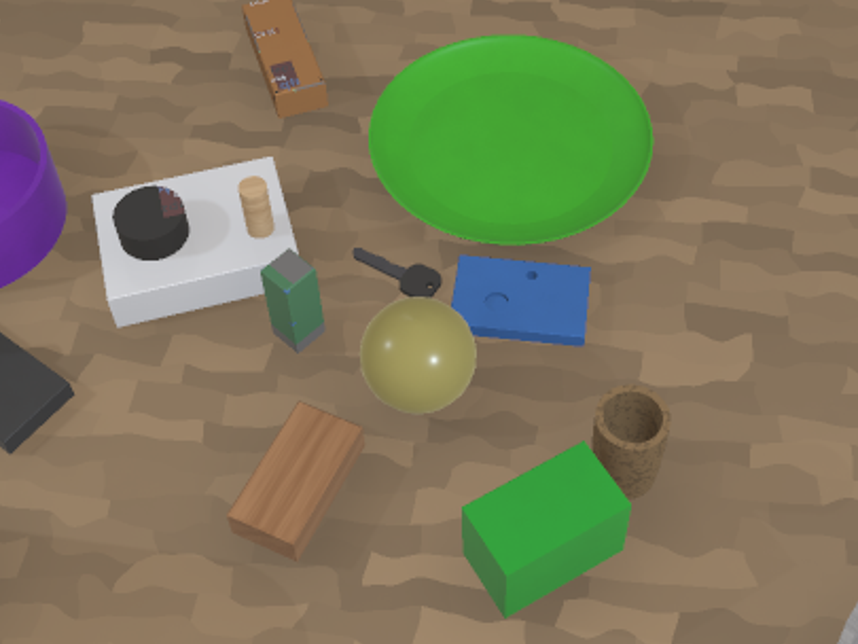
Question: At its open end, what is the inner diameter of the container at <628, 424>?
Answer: 1.1 inches

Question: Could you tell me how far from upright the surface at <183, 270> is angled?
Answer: 89 degrees

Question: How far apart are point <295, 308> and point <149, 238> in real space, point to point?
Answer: 3.4 inches

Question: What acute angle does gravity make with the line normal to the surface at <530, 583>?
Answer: 90 degrees

